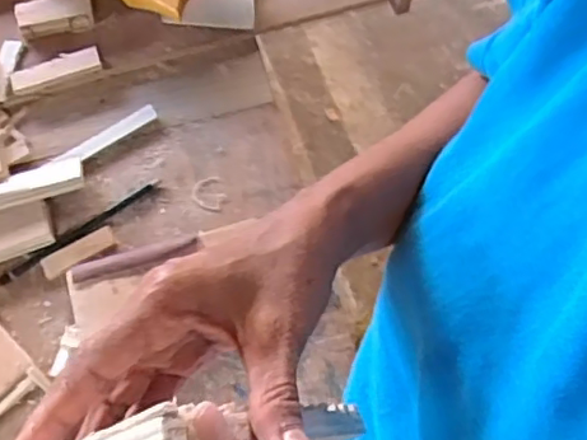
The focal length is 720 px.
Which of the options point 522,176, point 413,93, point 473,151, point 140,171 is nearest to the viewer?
point 522,176

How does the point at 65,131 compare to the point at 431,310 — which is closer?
the point at 431,310

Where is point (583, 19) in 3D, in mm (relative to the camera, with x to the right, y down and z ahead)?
(108, -75, 266)

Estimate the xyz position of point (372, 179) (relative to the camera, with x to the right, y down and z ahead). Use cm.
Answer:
(3.5, -1.8, 32.1)

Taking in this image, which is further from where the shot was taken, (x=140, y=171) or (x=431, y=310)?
(x=140, y=171)

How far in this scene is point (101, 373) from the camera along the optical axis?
252mm

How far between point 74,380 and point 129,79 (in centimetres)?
45.7

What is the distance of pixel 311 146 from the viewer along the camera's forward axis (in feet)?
5.420

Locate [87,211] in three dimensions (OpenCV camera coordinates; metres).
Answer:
(-0.175, -0.007, 0.605)

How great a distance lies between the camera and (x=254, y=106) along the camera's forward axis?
2.117 feet

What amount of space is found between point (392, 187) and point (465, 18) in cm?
161.4

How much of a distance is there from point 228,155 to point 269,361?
0.385 m

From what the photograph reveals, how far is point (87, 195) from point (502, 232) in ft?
1.376

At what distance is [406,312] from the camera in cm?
33.0

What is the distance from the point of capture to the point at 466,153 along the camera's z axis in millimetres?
314

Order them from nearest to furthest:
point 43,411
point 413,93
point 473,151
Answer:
point 43,411, point 473,151, point 413,93

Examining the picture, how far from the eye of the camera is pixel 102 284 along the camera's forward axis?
547mm

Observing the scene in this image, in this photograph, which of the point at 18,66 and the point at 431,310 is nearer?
the point at 431,310

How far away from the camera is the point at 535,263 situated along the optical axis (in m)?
0.267

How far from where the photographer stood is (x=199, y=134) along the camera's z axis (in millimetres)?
638

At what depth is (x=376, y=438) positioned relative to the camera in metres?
0.382

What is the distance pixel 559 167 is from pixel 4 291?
46.1cm

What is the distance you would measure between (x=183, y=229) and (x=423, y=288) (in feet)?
1.032
